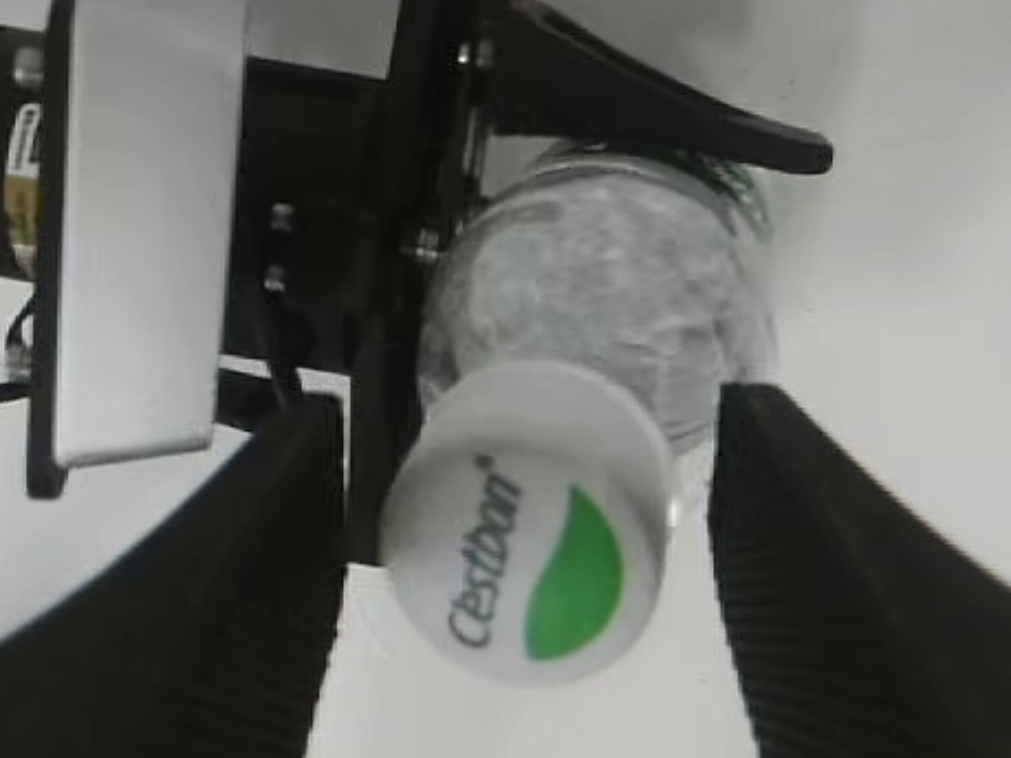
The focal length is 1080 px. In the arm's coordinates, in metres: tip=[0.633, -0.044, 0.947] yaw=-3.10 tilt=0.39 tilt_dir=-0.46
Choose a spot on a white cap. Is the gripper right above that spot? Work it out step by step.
White cap: pixel (527, 510)
Where the gripper would land: (530, 466)
Offset right in the picture: about 0.004 m
Offset up in the picture: about 0.003 m
Picture right, in the arm's axes = (cos(yaw), sin(yaw)) = (cos(-3.10), sin(-3.10)) = (-0.999, -0.042)
Picture up, in the arm's axes = (-sin(yaw), cos(yaw)) = (0.042, -0.999)
Move = offset right * picture right + offset up * picture up = 0.004 * (-0.999, -0.042) + 0.003 * (0.042, -0.999) = (-0.004, -0.003) m
Target = tip + move = (0.633, -0.044) + (-0.004, -0.003) = (0.629, -0.047) m
Length of the move = sqrt((-0.004)^2 + (-0.003)^2) = 0.005 m
Lined up (within 0.02 m)? 0.005 < 0.02, so yes
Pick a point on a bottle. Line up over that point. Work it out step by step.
Bottle: pixel (595, 307)
Where the gripper would land: (530, 466)
Offset right in the picture: about -0.005 m, ignoring height (the point only appears right of the landing spot because of the viewpoint)
Offset up in the picture: about 0.006 m
Picture right, in the arm's axes = (cos(yaw), sin(yaw)) = (cos(-3.10), sin(-3.10)) = (-0.999, -0.042)
Picture up, in the arm's axes = (-sin(yaw), cos(yaw)) = (0.042, -0.999)
Move = offset right * picture right + offset up * picture up = -0.005 * (-0.999, -0.042) + 0.006 * (0.042, -0.999) = (0.005, -0.006) m
Target = tip + move = (0.633, -0.044) + (0.005, -0.006) = (0.638, -0.050) m
Length of the move = sqrt(0.005^2 + (-0.006)^2) = 0.008 m
Lined up already (within 0.02 m)? 0.008 < 0.02, so yes
